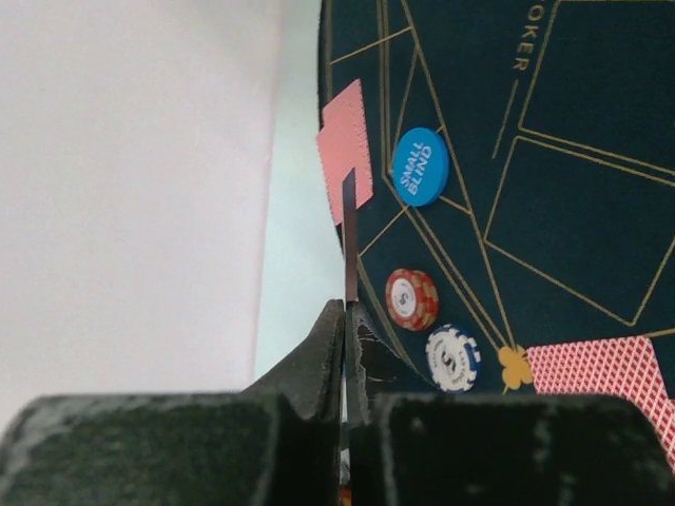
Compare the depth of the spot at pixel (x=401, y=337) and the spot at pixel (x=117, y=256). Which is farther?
the spot at pixel (x=117, y=256)
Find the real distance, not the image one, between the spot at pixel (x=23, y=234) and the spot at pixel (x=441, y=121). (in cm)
approx. 41cm
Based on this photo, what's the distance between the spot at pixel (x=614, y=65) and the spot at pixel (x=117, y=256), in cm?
approx. 48cm
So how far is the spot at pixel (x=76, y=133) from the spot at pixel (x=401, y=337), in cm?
approx. 36cm
